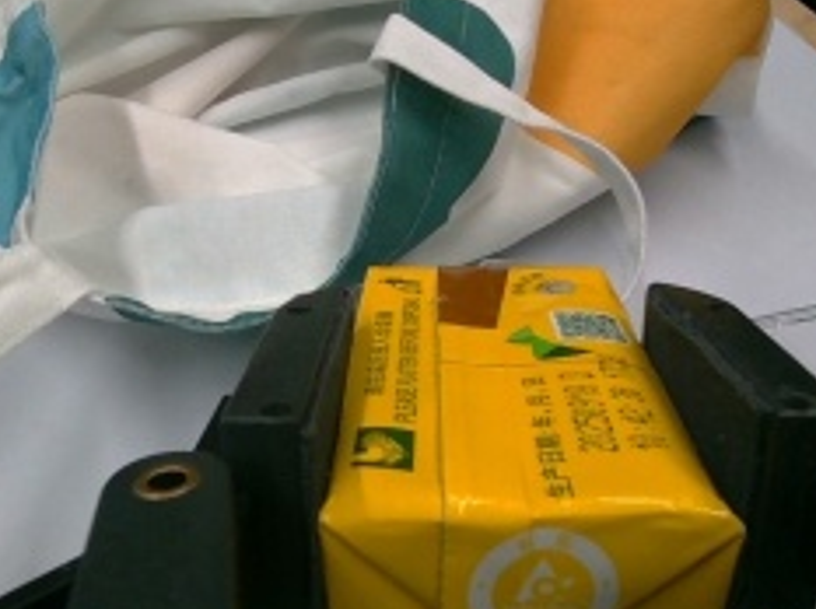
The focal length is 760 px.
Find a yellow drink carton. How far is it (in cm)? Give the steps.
Position in the image: (534, 530)
Endpoints: (330, 490), (712, 490)
Size in pixels = 712 − 330 = 382 px
Physical size ≈ 3.5 cm
Distance from the camera = focal length × physical size ÷ size in pixels = 760 × 3.5 ÷ 382 = 7.0 cm
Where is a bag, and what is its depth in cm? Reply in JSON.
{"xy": [271, 92], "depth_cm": 36.8}
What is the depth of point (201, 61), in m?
0.37
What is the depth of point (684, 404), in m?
0.08
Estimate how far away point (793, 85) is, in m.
0.41
